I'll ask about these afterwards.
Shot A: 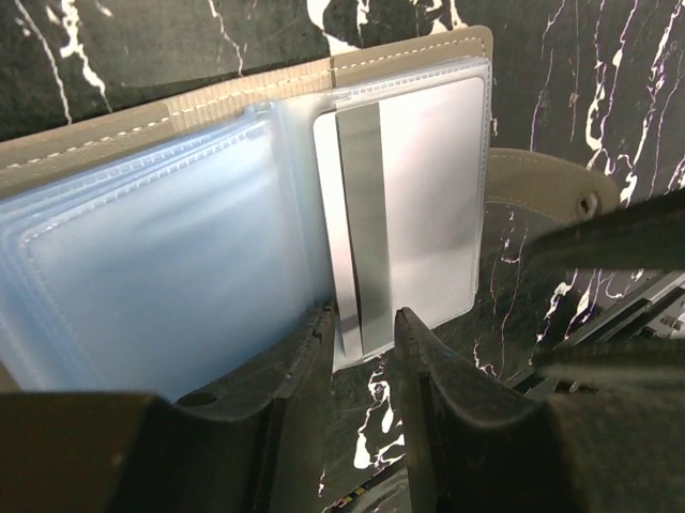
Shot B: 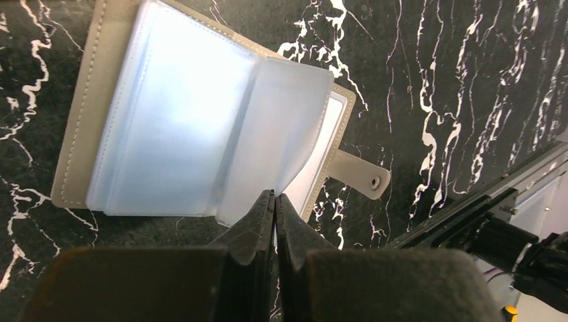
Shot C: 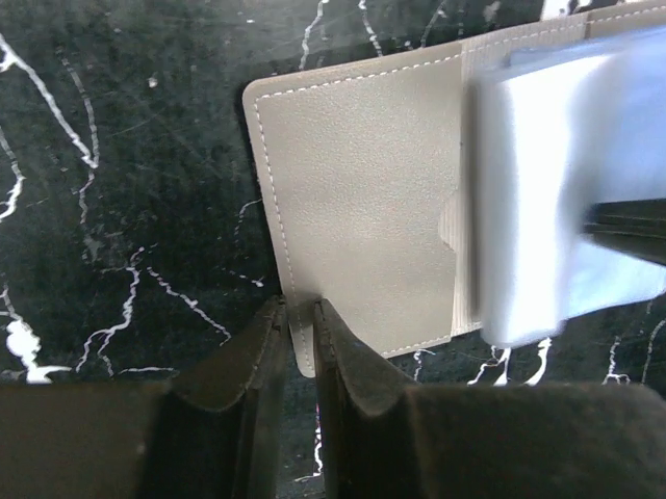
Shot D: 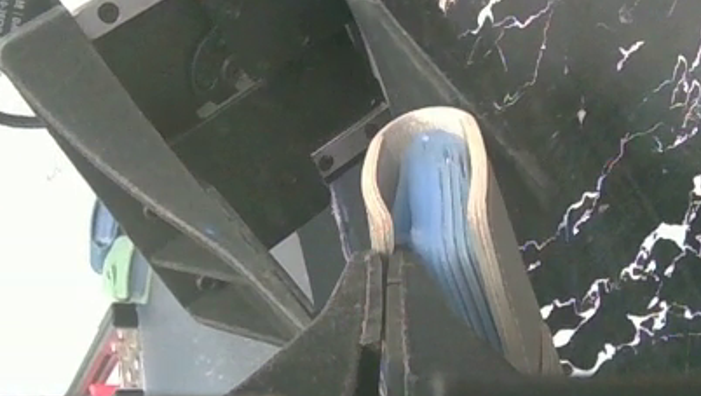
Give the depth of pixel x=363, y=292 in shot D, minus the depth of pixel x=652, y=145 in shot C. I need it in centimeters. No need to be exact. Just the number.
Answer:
-3
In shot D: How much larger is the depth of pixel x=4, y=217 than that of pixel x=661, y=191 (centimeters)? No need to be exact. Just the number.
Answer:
224
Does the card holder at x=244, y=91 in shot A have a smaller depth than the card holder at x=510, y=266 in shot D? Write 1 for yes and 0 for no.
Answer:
1
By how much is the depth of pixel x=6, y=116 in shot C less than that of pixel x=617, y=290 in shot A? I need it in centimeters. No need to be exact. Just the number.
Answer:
21
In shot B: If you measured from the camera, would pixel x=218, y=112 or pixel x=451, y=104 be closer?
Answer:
pixel x=218, y=112
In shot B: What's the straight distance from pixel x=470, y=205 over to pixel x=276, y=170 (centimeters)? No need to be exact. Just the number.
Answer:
35
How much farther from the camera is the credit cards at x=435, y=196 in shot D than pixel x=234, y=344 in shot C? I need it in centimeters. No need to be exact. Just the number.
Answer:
5
